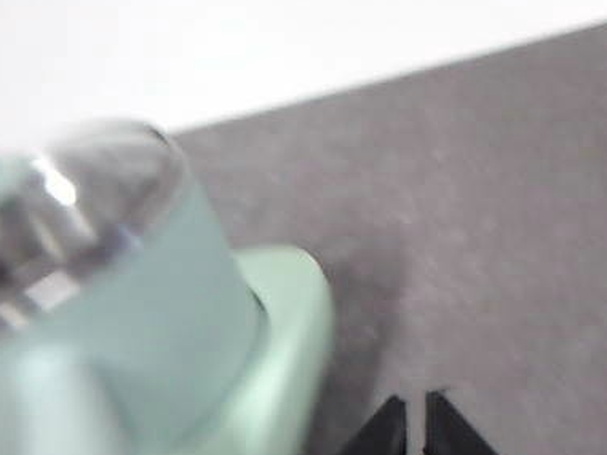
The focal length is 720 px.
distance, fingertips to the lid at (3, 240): 9.1in
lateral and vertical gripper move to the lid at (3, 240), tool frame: left: 6.3in and down: 1.1in
